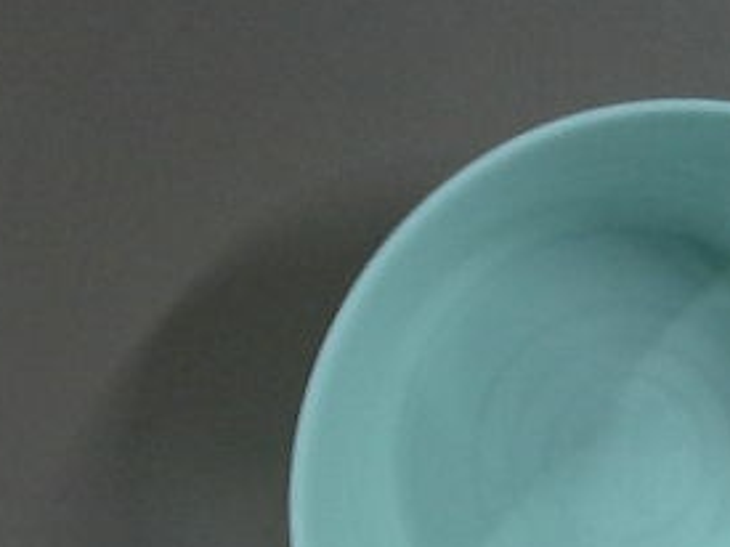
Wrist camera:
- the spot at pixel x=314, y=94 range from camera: 22.4 cm
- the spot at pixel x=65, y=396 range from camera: 22.2 cm
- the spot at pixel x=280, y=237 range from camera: 22.3 cm
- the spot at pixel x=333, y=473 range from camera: 19.1 cm
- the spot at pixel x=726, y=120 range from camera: 17.8 cm
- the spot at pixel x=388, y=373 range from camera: 20.7 cm
